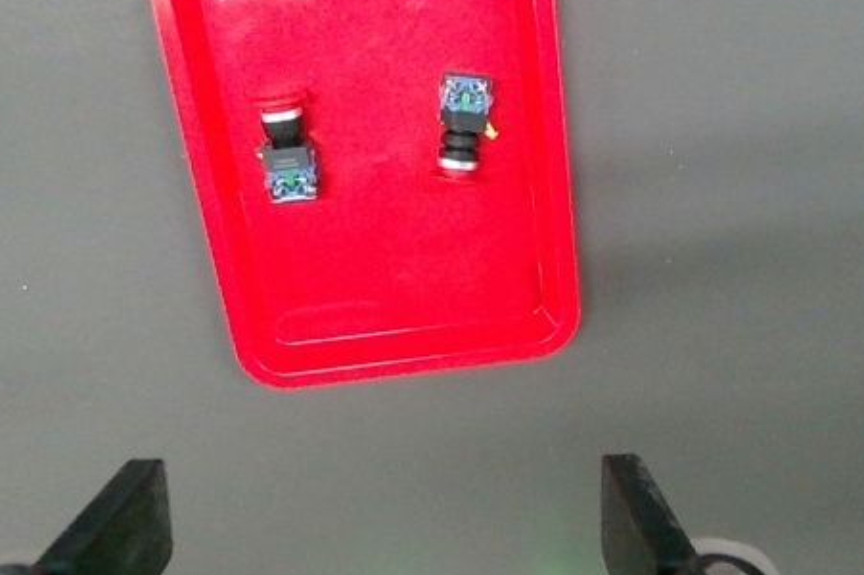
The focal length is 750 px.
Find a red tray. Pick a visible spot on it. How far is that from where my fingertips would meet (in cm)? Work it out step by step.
Where the fingertips would meet: at (388, 505), depth ≈ 16.4 cm
Red tray: at (414, 269), depth ≈ 57.5 cm
Ahead = object depth − fingertip depth = 57.5 − 16.4 = 41.1 cm
Right of the fingertips ≈ -0.5 cm
Down from the fingertips ≈ -2.8 cm
Total distance = √(ahead² + right² + down²) = √(41.1² + (-0.5)² + (-2.8)²) = 41.2 cm
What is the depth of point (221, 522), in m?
0.65
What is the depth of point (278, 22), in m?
0.52
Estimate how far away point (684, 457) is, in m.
0.63
